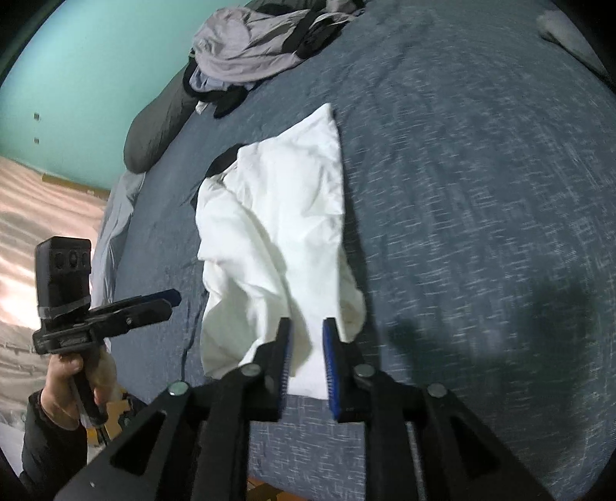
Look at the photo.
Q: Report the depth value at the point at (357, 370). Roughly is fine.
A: It's roughly 0.07 meters from the lens.
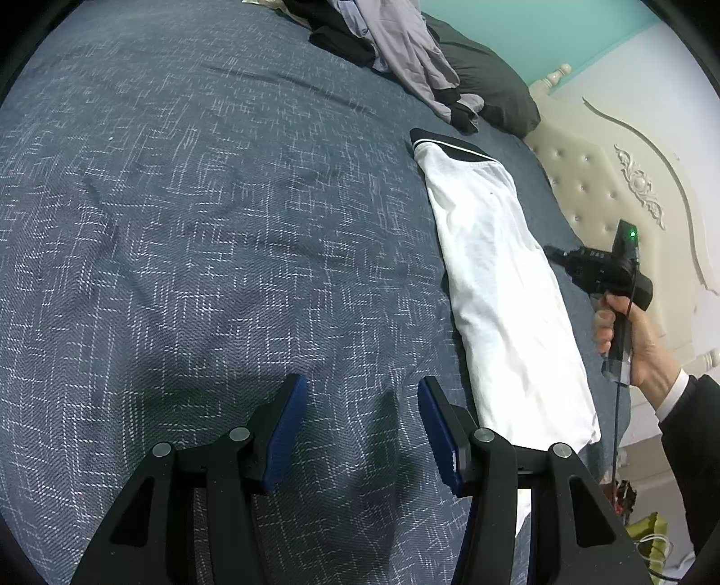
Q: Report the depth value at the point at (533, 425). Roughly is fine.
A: It's roughly 0.19 meters from the lens.
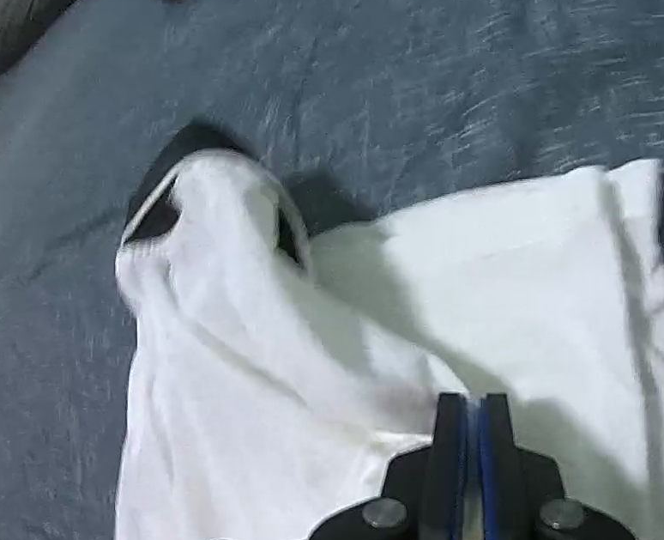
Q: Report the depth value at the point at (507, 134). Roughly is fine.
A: It's roughly 0.18 meters from the lens.
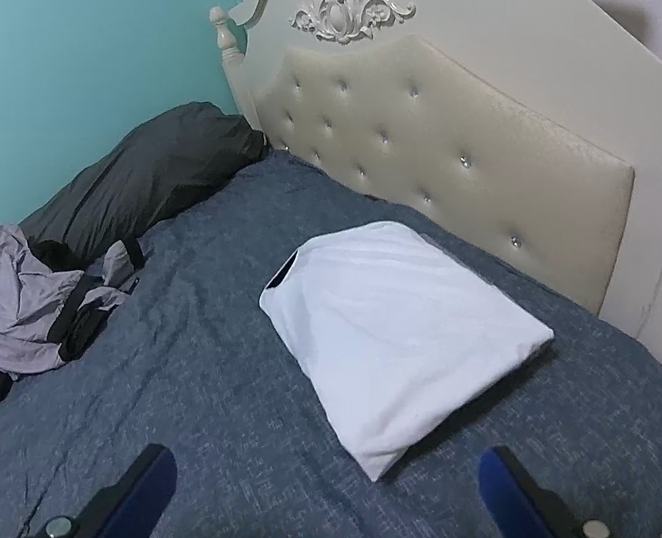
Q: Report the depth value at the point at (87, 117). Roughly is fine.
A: It's roughly 1.06 meters from the lens.
